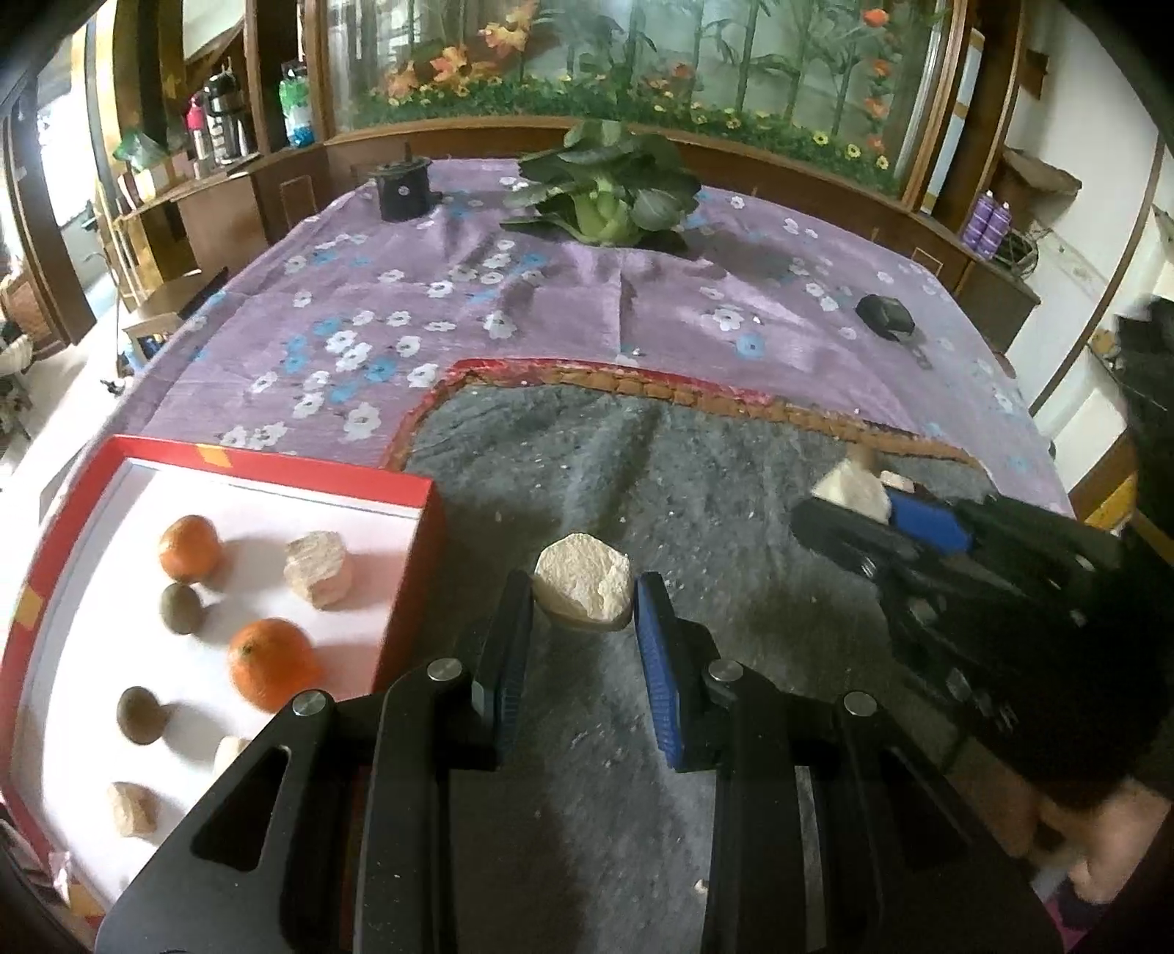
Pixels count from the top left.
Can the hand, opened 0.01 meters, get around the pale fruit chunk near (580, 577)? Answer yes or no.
No
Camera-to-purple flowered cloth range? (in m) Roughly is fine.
Roughly 0.27 meters from the viewpoint.
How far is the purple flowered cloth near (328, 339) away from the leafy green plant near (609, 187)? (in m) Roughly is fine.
I'd say 0.25 meters.
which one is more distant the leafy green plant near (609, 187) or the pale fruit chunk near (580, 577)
The leafy green plant sits farther back.
